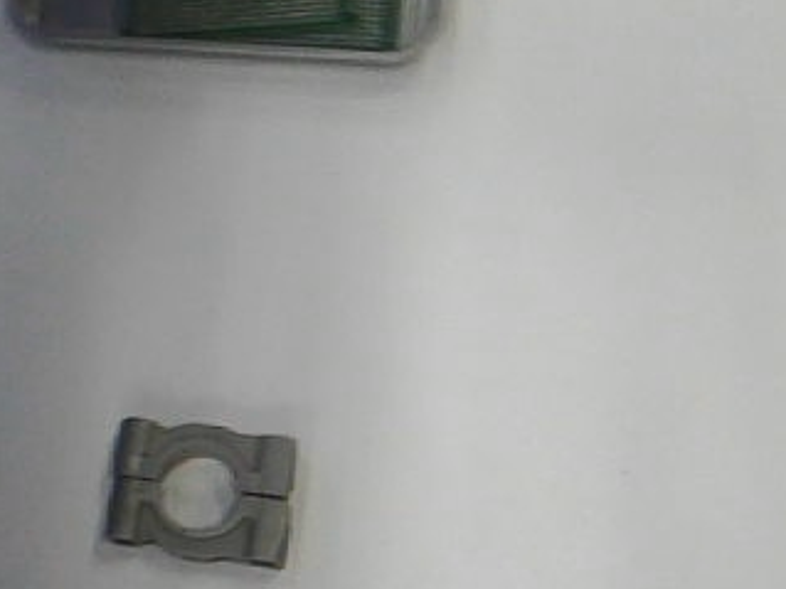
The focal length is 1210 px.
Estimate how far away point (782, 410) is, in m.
0.350
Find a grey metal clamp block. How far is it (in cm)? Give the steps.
Position in the image: (252, 533)
Opposite edges: (114, 482), (288, 502)
Size in pixels = sqrt((288 - 114)^2 + (502 - 482)^2) = 175 px
Actual size: about 5.1 cm
Depth = focal length * actual size / size in pixels = 1210 * 5.1 / 175 = 35.3 cm
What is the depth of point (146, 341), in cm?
37.6
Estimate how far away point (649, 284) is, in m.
0.366
